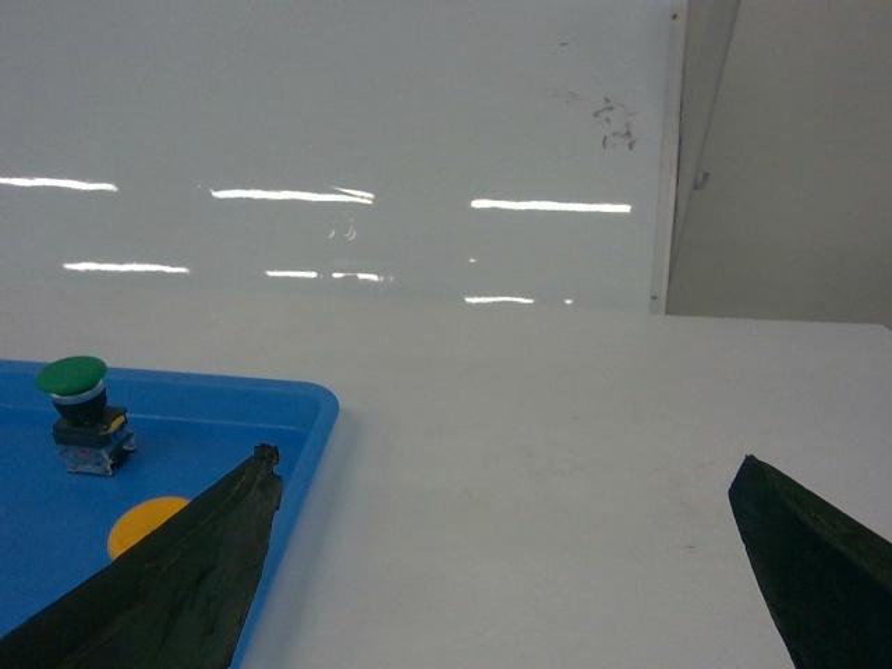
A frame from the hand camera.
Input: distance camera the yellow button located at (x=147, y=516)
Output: From where the picture was taken, the yellow button located at (x=147, y=516) is about 25.6 cm away.
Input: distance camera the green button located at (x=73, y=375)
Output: From where the picture was taken, the green button located at (x=73, y=375) is about 34.1 cm away.
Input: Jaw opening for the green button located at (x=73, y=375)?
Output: From the image, the width of the green button located at (x=73, y=375) is estimated at 3.8 cm.
